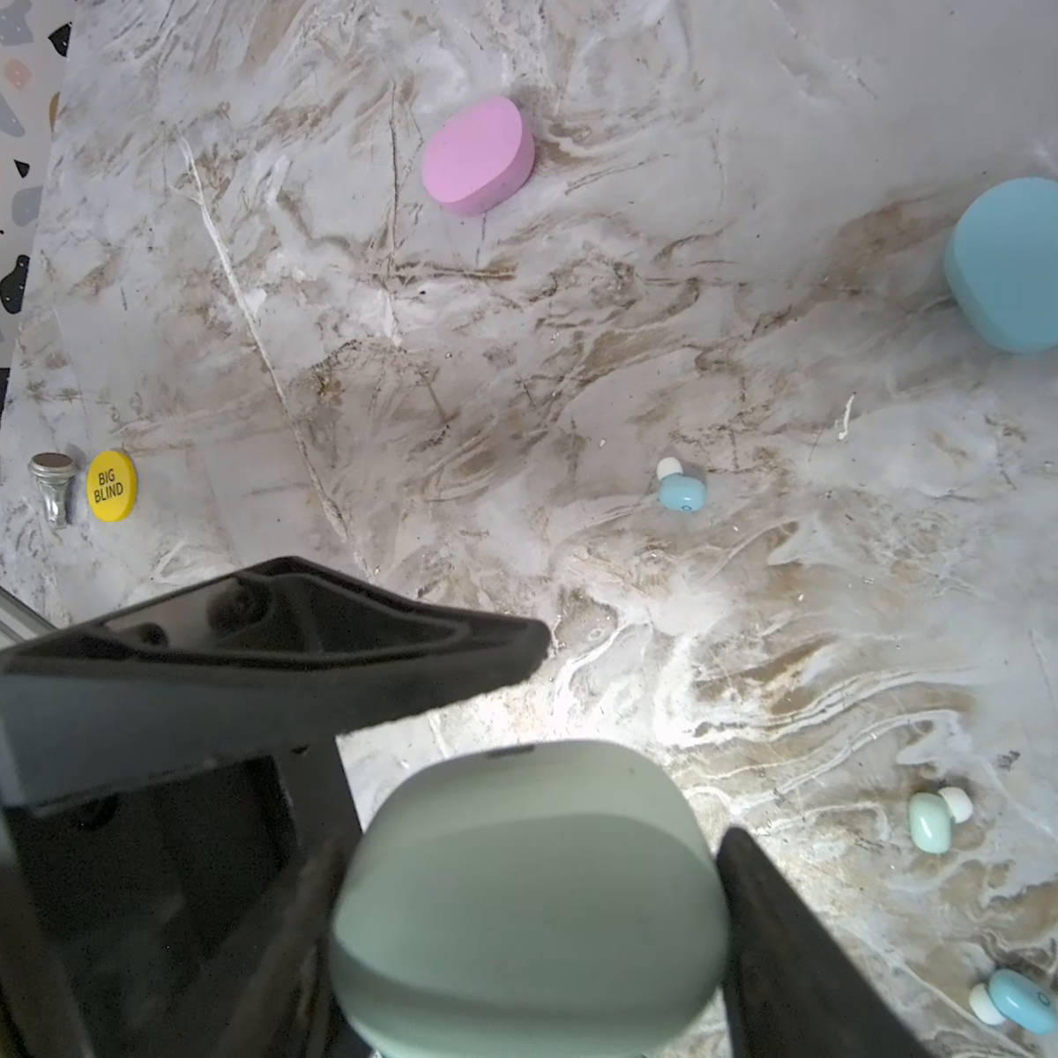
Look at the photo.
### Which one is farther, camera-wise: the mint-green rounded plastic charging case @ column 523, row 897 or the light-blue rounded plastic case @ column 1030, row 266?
light-blue rounded plastic case

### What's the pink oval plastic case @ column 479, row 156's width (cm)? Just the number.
6.0

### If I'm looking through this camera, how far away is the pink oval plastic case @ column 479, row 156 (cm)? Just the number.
30.1

